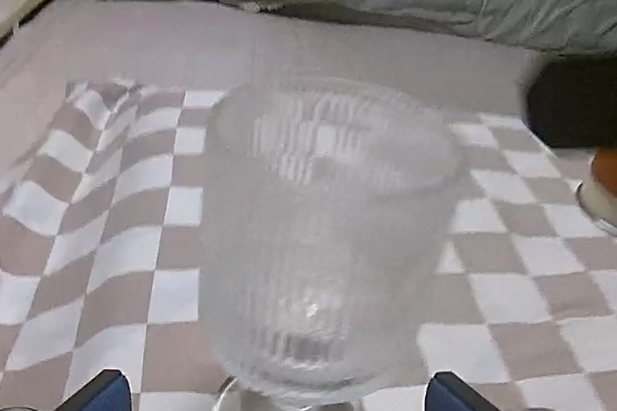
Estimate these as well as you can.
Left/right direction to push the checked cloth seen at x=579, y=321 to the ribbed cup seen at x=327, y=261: left.
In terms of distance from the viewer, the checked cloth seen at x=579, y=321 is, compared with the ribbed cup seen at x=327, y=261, farther.
